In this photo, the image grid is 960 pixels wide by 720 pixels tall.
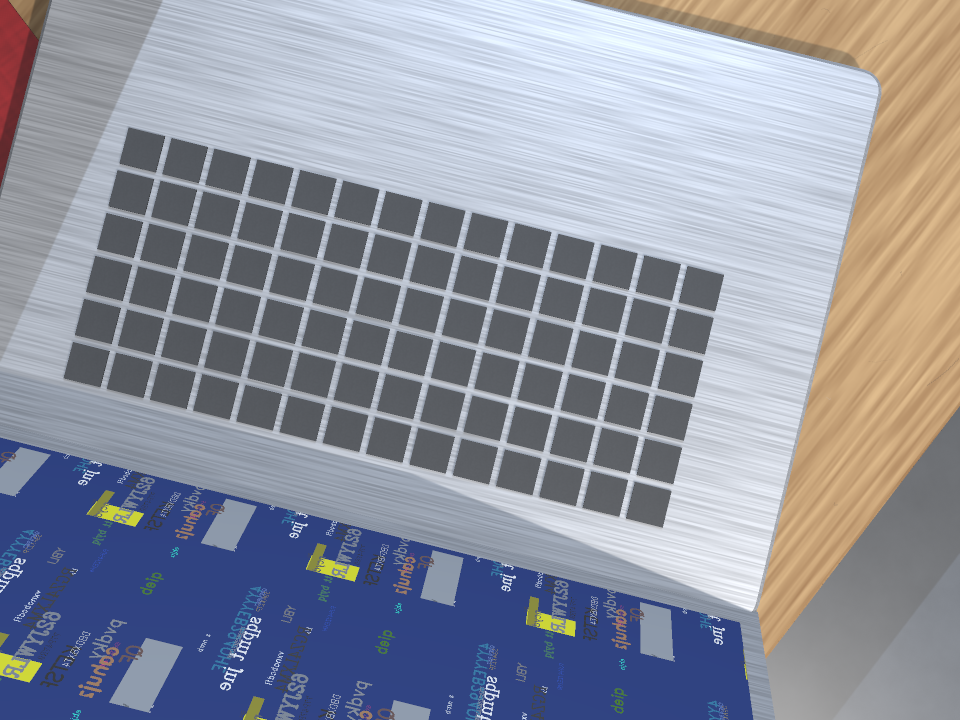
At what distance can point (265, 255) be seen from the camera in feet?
1.601

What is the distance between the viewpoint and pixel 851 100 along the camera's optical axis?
1.611ft

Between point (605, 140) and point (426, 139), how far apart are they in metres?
0.077

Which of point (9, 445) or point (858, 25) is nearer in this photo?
point (9, 445)

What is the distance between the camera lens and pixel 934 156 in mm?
504

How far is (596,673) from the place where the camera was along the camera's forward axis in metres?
0.429

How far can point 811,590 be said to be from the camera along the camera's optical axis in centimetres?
49.9

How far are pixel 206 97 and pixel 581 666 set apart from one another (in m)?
0.283

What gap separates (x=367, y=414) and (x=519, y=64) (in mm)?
164

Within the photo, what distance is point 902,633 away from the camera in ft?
3.868

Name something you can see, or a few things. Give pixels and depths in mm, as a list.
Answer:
- laptop (407, 357): 487 mm

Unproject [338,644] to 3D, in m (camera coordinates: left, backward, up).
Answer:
(0.051, -0.413, -0.103)

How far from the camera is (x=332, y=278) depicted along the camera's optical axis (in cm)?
48.8

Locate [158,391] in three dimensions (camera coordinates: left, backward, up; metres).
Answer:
(0.137, -0.486, -0.013)

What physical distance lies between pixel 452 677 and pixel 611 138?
234 millimetres

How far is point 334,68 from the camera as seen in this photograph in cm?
49.1
